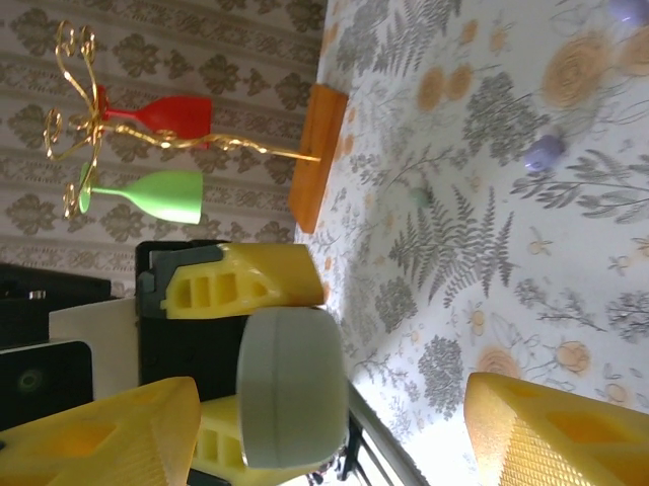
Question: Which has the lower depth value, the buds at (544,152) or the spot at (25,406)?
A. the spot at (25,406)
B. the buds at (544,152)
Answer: A

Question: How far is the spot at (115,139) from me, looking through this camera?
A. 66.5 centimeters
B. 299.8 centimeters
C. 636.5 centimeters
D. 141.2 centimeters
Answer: A

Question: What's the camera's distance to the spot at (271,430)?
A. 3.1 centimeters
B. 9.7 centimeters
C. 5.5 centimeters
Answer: B

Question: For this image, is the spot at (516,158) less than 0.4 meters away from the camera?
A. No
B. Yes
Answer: B

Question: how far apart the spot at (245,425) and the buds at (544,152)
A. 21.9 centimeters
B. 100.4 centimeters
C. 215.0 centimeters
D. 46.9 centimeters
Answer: A

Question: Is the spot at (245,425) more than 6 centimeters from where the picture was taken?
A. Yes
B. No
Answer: A

